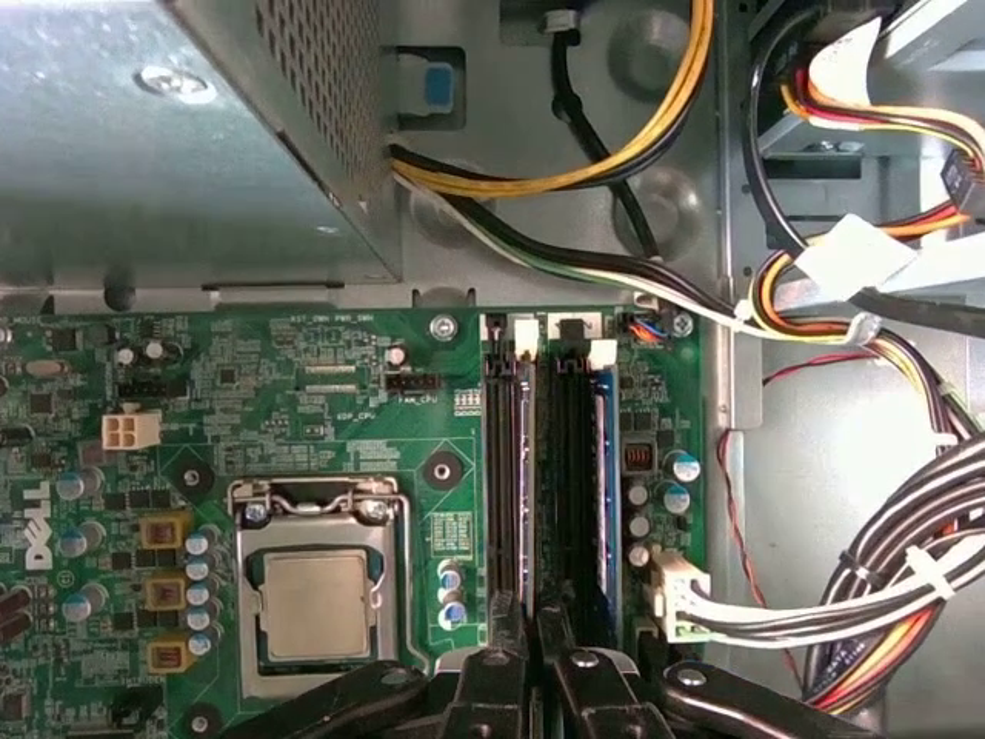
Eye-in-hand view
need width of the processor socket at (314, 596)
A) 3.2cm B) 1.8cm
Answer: A
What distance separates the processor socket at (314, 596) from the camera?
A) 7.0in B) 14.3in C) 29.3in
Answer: A
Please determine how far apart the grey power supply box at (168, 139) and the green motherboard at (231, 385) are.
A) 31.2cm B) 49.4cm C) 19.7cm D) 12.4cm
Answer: D
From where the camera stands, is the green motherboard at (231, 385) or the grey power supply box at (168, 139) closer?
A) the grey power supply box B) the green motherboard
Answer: A
